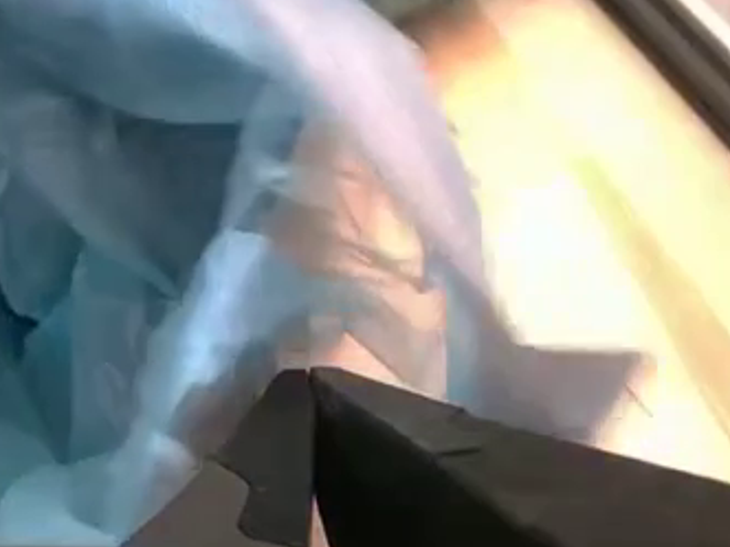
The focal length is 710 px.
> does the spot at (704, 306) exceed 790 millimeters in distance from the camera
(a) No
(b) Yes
a
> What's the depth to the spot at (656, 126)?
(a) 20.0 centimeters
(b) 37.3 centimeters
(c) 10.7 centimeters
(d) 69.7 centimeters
b
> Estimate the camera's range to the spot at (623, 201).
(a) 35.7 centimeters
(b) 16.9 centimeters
a
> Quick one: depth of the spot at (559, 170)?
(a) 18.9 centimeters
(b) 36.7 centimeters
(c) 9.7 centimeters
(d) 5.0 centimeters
b
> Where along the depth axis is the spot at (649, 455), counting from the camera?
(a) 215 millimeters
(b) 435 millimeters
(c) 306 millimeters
c
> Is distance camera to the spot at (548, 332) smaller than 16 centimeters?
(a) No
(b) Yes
a
